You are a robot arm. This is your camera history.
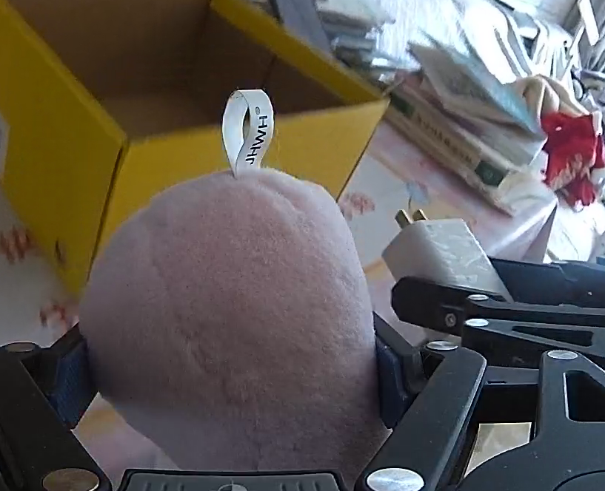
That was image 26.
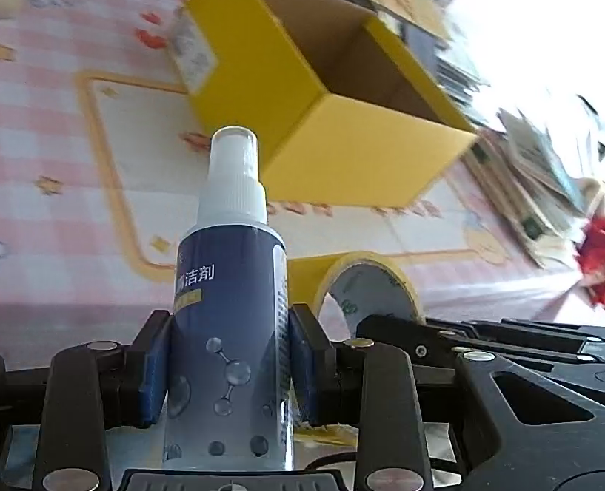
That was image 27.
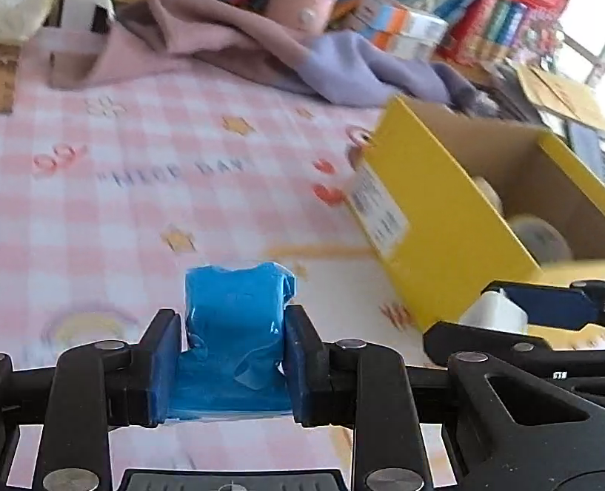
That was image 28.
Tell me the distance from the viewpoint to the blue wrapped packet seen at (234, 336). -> approx. 13.9 centimetres
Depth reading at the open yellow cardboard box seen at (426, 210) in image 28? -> approx. 43.9 centimetres
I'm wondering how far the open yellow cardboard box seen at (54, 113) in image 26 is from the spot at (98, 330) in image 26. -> approx. 20.1 centimetres
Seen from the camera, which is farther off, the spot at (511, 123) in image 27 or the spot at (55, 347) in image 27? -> the spot at (511, 123) in image 27
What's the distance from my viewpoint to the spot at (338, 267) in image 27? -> approx. 21.4 centimetres
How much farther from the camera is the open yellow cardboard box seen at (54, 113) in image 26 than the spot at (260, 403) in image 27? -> 15.9 centimetres
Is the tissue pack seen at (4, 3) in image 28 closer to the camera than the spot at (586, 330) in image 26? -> no
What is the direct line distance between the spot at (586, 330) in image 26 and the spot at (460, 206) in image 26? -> approx. 47.0 centimetres
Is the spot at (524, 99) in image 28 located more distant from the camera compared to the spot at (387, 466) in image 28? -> yes
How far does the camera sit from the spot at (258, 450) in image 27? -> approx. 10.8 centimetres
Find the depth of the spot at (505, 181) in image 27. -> approx. 81.2 centimetres
